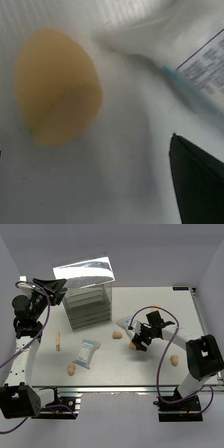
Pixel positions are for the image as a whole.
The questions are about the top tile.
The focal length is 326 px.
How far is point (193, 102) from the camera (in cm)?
17.7
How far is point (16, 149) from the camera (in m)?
0.18
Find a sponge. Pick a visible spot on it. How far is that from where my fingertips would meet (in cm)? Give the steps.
Where the fingertips would meet: pixel (83, 142), depth: about 14.9 cm
Sponge: pixel (57, 86), depth: about 17.3 cm
Forward = object depth - fingertip depth = 17.3 - 14.9 = 2.4 cm
Right of the fingertips: about -1.5 cm
Down from the fingertips: about -2.7 cm
Distance = sqrt(forward^2 + right^2 + down^2) = sqrt(2.4^2 + (-1.5)^2 + (-2.7)^2) = 3.9 cm
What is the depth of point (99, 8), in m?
0.17
